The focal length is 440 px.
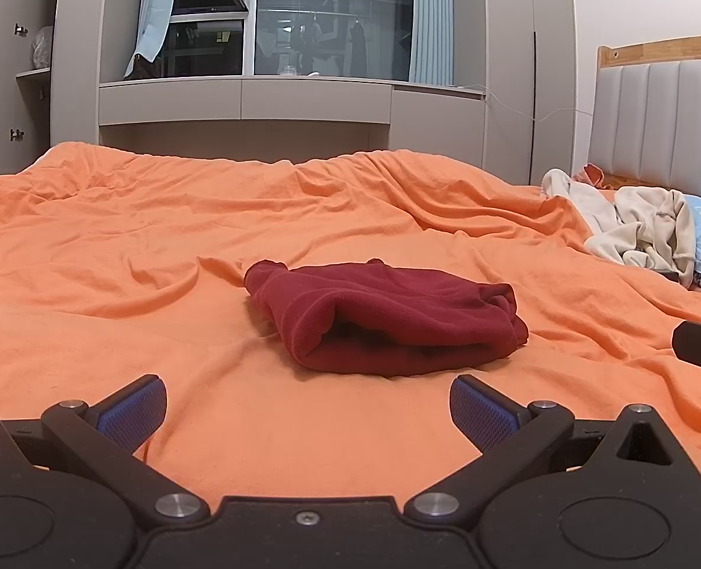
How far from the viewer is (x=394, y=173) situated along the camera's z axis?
1.062 metres

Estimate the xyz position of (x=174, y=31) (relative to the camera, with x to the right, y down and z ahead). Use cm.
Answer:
(-104.5, -155.3, 220.9)

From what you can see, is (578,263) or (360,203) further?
(360,203)

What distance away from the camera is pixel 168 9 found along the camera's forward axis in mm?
1880

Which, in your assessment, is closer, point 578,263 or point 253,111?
point 578,263

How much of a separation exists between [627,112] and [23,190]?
1.940 metres

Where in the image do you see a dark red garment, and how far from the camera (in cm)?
(383,317), 30.8 cm

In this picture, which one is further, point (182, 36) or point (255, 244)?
point (182, 36)

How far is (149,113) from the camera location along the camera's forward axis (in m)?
1.744

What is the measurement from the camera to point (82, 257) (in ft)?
1.976

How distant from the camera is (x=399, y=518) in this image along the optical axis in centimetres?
5.9

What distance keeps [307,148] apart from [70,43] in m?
1.311

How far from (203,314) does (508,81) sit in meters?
1.978

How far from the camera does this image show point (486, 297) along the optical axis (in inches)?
15.90

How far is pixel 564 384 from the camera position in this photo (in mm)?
317

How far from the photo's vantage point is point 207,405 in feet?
0.757

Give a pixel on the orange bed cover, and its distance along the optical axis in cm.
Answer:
(68, 291), 48.4 cm

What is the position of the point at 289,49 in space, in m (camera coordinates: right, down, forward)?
(-0.362, -1.478, 2.468)

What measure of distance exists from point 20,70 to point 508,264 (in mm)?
2393
